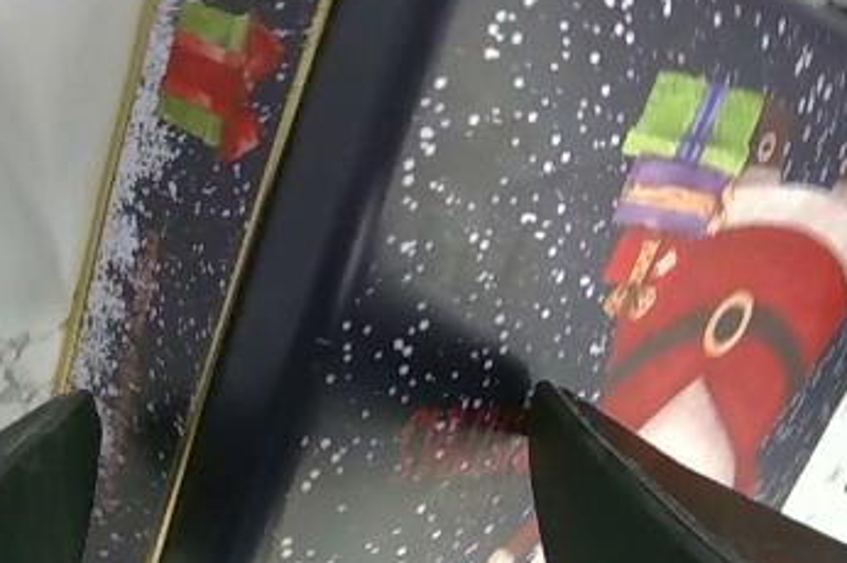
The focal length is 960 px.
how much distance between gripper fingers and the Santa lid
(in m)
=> The distance separating the Santa lid from the fingertips is 0.101 m.
